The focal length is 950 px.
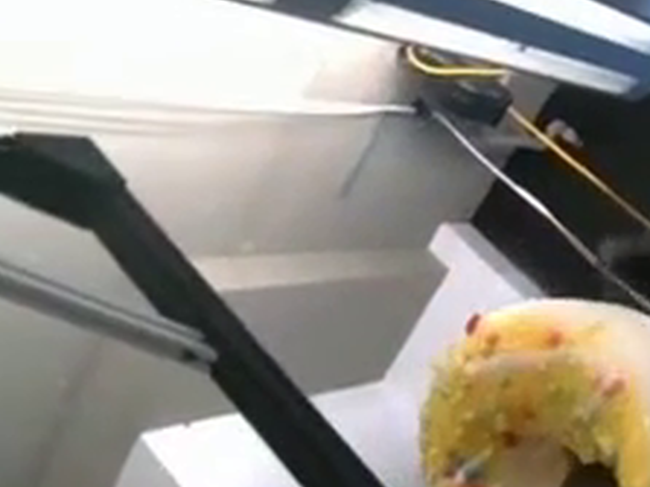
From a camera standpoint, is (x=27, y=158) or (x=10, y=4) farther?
(x=10, y=4)

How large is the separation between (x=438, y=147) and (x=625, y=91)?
1044mm

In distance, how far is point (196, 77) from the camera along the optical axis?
242.0cm

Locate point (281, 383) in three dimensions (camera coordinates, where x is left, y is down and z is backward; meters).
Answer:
(0.027, 0.096, -0.664)

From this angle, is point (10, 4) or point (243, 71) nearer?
point (10, 4)

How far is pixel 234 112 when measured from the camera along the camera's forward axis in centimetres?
254.8

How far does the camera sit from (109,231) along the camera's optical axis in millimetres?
749

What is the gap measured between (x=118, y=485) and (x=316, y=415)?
2.579 m

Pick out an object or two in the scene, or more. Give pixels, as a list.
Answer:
- sprinkled ring (523, 409)

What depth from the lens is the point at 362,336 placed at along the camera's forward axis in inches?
135.88

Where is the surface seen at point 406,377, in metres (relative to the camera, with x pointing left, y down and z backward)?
(-0.320, 0.514, -3.646)

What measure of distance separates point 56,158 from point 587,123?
275.4 centimetres

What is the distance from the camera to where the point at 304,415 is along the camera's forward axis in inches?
25.46

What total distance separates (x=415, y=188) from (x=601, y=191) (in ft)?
2.120

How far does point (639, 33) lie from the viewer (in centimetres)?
206.7

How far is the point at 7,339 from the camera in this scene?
2612mm

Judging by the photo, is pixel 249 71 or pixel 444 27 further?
pixel 249 71

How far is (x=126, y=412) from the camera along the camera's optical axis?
292.1cm
